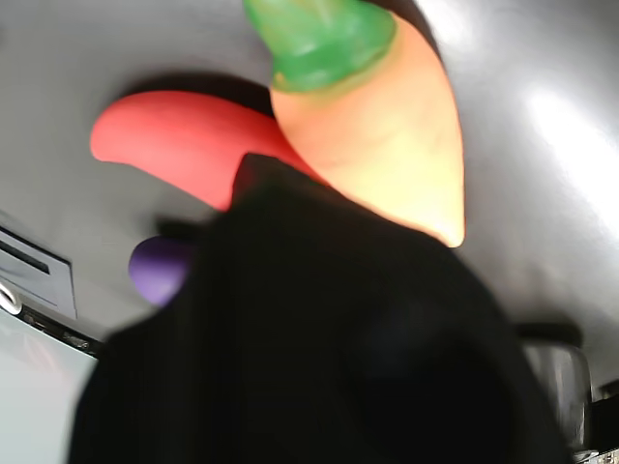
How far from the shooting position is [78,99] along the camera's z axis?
0.527ft

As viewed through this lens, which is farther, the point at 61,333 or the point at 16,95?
the point at 61,333

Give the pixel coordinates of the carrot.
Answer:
(387, 146)

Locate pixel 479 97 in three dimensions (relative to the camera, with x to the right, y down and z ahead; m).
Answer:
(0.064, -0.049, 0.131)

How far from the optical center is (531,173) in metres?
0.15

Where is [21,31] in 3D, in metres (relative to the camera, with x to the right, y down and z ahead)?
(-0.124, -0.091, 0.129)

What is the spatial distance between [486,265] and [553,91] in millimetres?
112

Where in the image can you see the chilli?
[174, 134]

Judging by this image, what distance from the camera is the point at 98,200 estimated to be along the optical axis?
22.0cm

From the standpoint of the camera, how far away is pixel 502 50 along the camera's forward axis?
0.376 feet

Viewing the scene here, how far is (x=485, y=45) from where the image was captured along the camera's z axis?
11.5 centimetres

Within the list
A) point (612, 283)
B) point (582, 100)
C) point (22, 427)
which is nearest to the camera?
point (582, 100)

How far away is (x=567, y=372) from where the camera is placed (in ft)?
0.76

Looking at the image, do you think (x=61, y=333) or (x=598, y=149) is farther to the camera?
(x=61, y=333)

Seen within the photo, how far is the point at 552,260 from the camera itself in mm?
195

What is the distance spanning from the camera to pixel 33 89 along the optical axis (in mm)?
157

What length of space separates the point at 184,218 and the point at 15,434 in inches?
16.52

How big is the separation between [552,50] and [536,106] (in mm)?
25

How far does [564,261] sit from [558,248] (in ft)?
0.05
